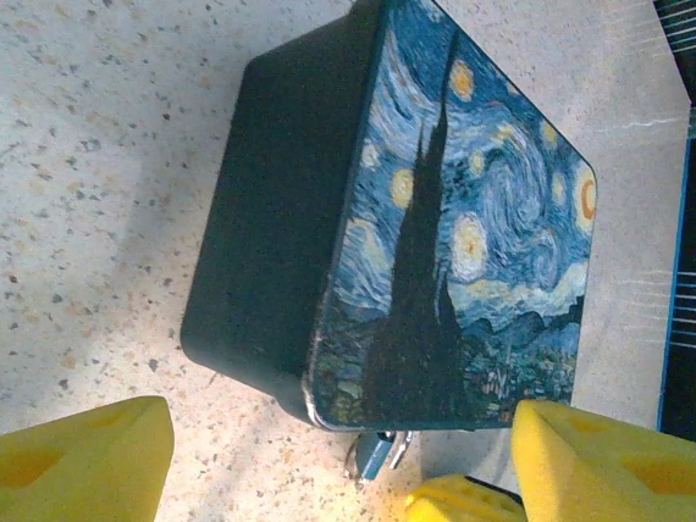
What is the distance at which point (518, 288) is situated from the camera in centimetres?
18.8

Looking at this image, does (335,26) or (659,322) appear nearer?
(335,26)

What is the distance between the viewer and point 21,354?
135 mm

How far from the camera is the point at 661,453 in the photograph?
0.071m

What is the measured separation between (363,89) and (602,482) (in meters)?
0.100

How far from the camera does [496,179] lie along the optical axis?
0.173 metres

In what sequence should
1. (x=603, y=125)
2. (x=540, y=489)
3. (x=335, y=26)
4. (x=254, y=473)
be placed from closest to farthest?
(x=540, y=489)
(x=335, y=26)
(x=254, y=473)
(x=603, y=125)

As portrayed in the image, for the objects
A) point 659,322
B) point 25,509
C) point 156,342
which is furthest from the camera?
point 659,322

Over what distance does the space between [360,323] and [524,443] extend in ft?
0.165

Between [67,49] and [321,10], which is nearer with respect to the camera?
[67,49]

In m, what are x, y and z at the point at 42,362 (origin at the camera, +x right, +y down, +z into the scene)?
(-0.091, 0.030, 0.139)

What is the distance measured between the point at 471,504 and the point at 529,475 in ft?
0.599

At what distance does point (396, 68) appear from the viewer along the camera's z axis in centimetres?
13.0

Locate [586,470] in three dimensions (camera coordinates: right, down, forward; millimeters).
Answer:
(34, 30, 69)

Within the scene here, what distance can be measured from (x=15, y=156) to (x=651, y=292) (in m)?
0.686

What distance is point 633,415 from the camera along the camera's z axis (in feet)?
1.902

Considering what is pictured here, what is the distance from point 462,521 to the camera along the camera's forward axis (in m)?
0.230

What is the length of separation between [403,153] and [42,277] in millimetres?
112

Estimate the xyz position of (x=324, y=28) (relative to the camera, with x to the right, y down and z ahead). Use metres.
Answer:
(-0.008, -0.074, 0.148)

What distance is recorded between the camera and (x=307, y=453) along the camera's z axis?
8.46 inches

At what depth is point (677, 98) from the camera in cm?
67.6

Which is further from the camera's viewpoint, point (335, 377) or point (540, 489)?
point (335, 377)

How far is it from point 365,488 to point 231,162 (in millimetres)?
176
